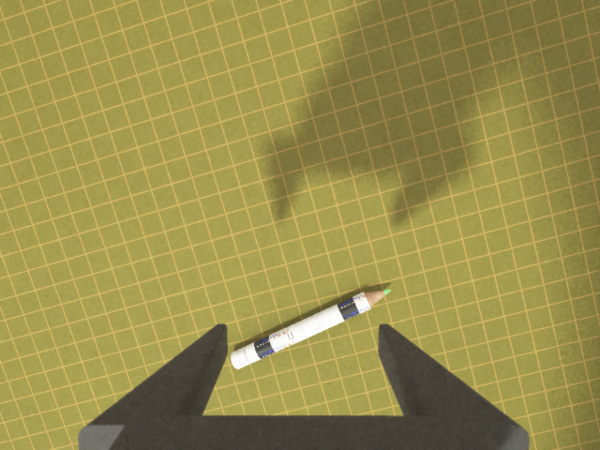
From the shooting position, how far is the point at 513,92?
22.2 cm

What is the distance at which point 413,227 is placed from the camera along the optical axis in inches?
9.19

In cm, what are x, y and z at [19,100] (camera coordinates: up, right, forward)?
(7.6, -17.1, 23.5)

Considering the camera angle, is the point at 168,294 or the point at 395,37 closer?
the point at 395,37

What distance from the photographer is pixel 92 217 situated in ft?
0.793

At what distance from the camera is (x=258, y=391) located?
9.85 inches

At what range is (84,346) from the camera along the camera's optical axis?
252mm

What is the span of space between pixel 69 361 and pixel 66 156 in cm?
13.3

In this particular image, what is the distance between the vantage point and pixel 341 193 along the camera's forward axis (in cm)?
23.3

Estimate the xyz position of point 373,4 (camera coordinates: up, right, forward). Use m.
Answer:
(0.125, 0.042, 0.220)

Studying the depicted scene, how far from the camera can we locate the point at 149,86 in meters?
0.231

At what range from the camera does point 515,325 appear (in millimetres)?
238

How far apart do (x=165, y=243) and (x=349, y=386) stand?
5.81 inches

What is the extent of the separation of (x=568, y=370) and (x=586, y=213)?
98mm

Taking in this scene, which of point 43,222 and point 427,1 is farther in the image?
point 43,222

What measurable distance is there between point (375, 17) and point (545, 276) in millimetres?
183
